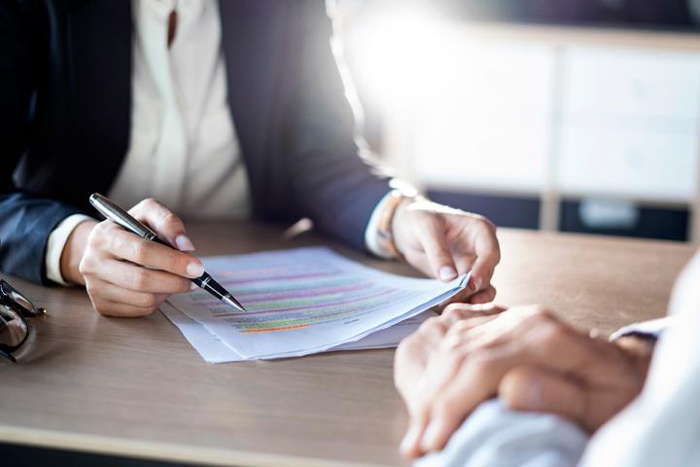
What's your best estimate of how long the white document at 304,301 is in centimeters? -> 25.2 cm
I'd like the distance from the camera to the white shirt cuff at 59,245. (Unit: centimeters) -> 111.5 cm
